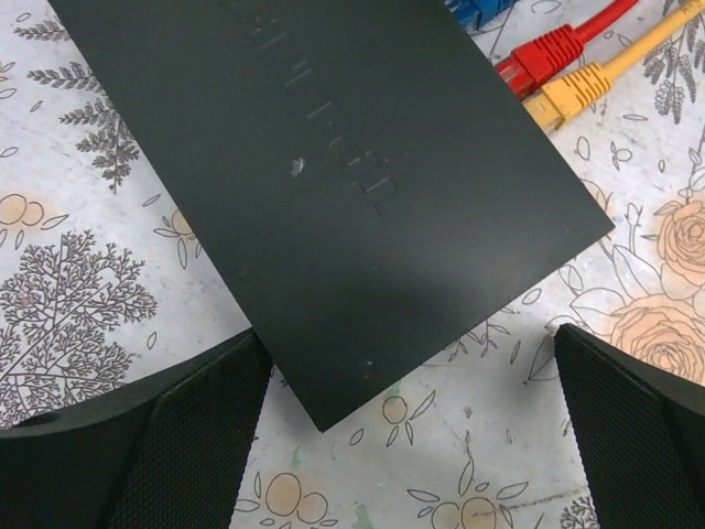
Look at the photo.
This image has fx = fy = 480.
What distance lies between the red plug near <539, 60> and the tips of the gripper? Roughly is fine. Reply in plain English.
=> Straight-line range from the fingertips to the red plug near <539, 60>: 94 millimeters.
